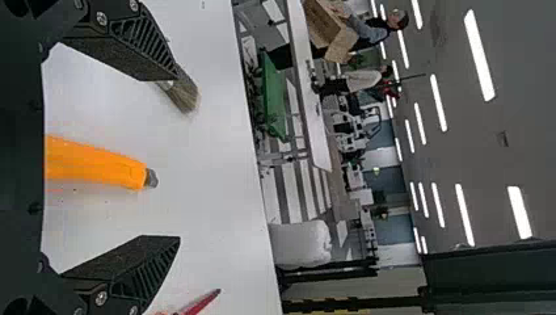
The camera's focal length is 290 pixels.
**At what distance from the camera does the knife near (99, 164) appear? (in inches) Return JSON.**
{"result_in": 9.4}

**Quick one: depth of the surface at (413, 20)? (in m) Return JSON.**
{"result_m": 6.942}

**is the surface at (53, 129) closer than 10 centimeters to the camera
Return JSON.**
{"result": false}

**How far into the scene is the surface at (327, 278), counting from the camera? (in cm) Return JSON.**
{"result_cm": 229.4}

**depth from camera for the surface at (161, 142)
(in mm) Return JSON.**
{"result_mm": 354}

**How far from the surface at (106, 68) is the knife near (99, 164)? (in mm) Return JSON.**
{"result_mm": 118}

